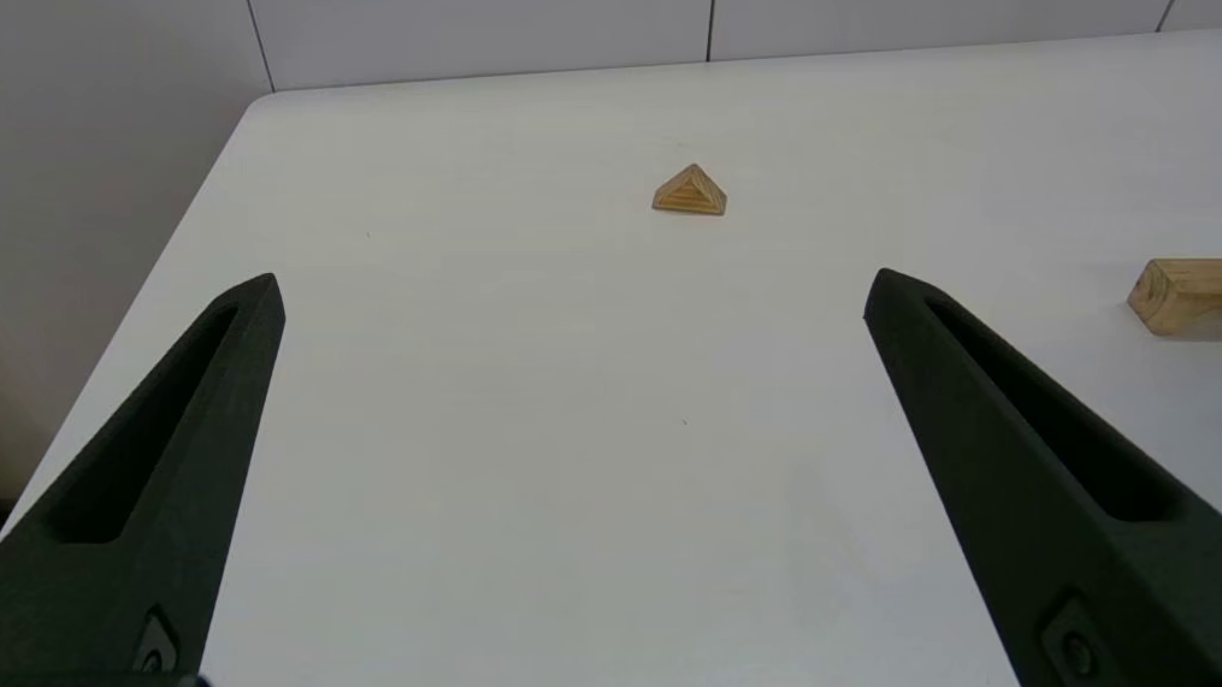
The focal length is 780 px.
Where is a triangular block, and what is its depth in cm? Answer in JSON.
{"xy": [691, 190], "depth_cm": 51.5}
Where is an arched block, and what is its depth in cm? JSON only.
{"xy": [1210, 296], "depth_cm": 38.6}
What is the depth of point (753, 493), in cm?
34.7
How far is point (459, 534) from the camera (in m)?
0.339
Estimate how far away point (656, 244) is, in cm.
49.5
